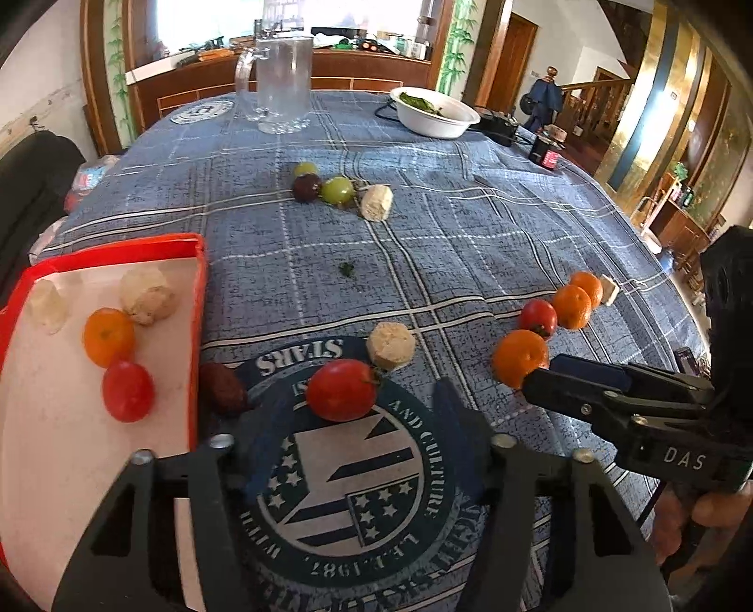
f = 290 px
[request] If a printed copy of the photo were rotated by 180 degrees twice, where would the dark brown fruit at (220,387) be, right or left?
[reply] left
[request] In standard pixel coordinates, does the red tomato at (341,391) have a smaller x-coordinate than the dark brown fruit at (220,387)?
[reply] no
